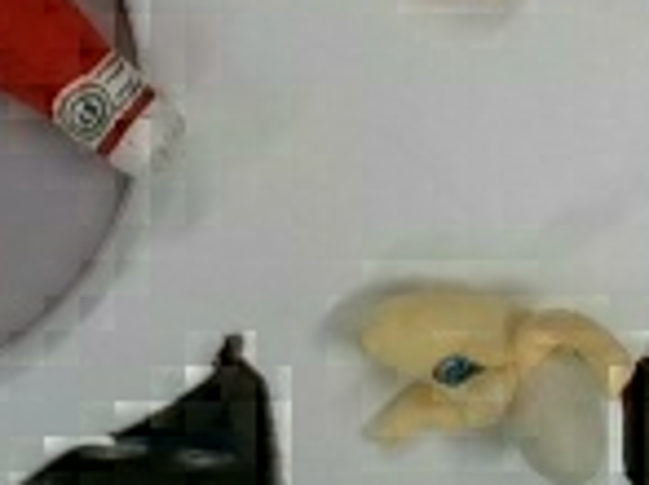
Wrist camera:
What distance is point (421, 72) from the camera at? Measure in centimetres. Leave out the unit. 59.4
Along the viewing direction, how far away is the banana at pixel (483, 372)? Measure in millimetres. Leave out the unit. 593
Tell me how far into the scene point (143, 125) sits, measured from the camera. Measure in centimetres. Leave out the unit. 54.8
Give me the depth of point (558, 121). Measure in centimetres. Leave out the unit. 60.2
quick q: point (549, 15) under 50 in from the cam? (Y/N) Y.
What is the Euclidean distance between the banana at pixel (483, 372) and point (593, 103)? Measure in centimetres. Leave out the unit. 12.6
